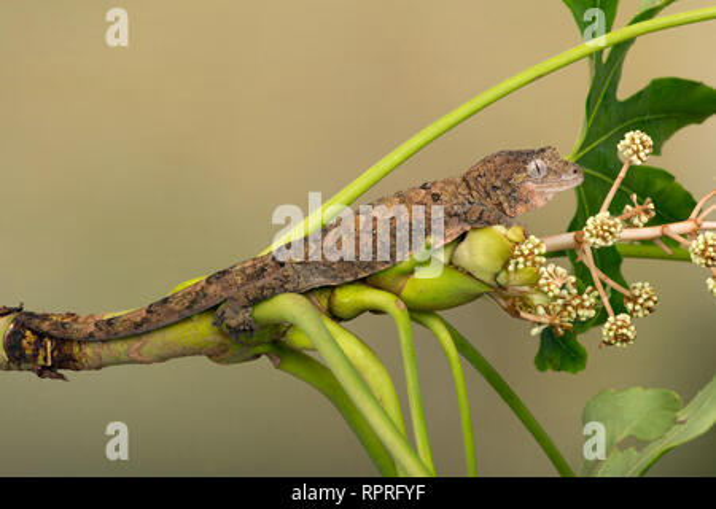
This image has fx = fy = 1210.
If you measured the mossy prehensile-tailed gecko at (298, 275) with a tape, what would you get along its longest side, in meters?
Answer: 0.140
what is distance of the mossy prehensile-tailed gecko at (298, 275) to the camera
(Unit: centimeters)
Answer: 28.8
